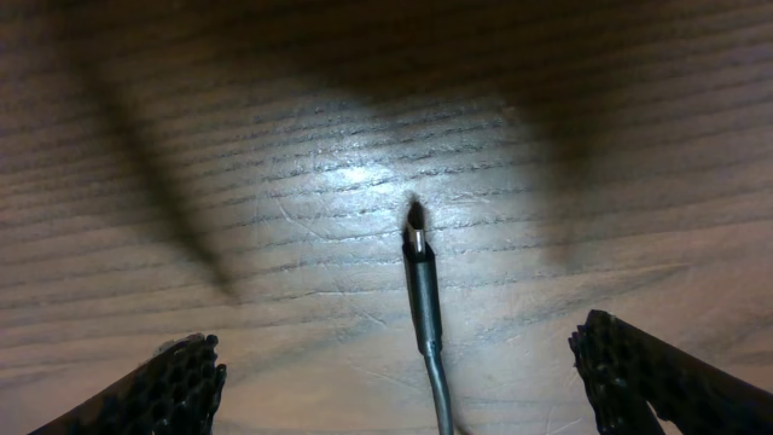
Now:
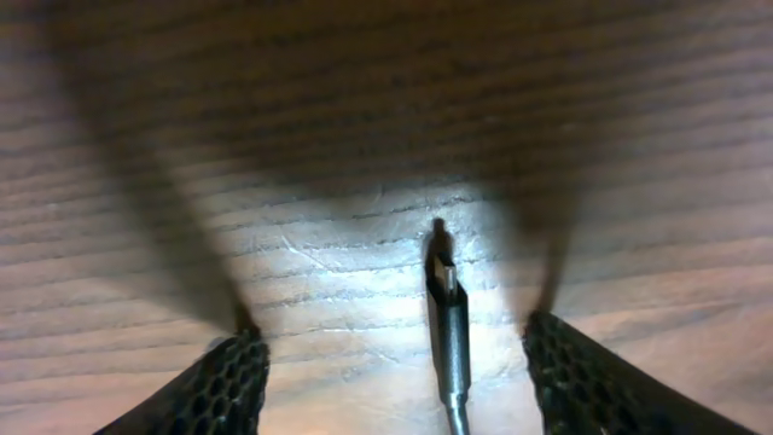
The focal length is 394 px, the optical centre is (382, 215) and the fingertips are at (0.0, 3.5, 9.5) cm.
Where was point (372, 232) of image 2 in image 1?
[354, 203]
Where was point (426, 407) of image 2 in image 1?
[415, 369]
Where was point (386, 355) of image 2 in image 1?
[375, 317]
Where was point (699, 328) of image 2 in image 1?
[653, 290]
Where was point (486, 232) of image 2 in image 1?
[450, 202]
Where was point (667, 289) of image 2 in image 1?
[617, 253]
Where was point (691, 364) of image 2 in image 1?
[652, 325]
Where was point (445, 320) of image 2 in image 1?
[415, 275]
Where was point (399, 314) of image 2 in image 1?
[383, 278]
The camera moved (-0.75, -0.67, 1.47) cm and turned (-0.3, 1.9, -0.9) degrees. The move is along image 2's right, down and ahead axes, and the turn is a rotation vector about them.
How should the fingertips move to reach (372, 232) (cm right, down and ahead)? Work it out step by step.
Same point in image 1: (354, 203)
Lens distortion: small
With the camera's turn undone = (354, 203) rotated by (0.3, -1.9, 0.9) degrees = (341, 200)
Shift in y = 200 - 232 = -32 px
Pixels from centre = 200 - 215 = -15 px
Depth = (focal length * move down - pixels from centre * move ahead) / shift = (394 * (-0.67) - (-15) * 1.47) / (-32) = (-263.98 - (-22.05)) / (-32) = -241.93 / (-32) = 7.6 cm
Right of the camera = (x - centre x) * depth / focal length = (372 - 382) * 7.6 / 394 = -0.2 cm
Down from the camera = (y - centre y) * depth / focal length = (232 - 215) * 7.6 / 394 = 0.3 cm
Offset = (right, down, depth) - fingertips = (-0.2, 0.3, 7.6) - (0.0, 3.5, 9.5) = (-0.2, -3.2, -1.9) cm
Between the fingers? no
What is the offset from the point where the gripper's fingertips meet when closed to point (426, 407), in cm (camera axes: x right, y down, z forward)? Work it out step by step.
Same point in image 1: (415, 369)
Lens distortion: small
With the camera's turn undone = (415, 369) rotated by (0.3, -1.9, 0.9) degrees = (399, 367)
Shift in y = 367 - 407 = -40 px
Pixels from centre = 367 - 215 = 152 px
Depth = (focal length * move down - pixels from centre * move ahead) / shift = (394 * (-0.67) - 152 * 1.47) / (-40) = (-263.98 - 223.44) / (-40) = -487.42 / (-40) = 12.2 cm
Right of the camera = (x - centre x) * depth / focal length = (426 - 382) * 12.2 / 394 = 1.4 cm
Down from the camera = (y - centre y) * depth / focal length = (407 - 215) * 12.2 / 394 = 5.9 cm
Offset = (right, down, depth) - fingertips = (1.4, 5.9, 12.2) - (0.0, 3.5, 9.5) = (1.4, 2.4, 2.7) cm
Between the fingers? no
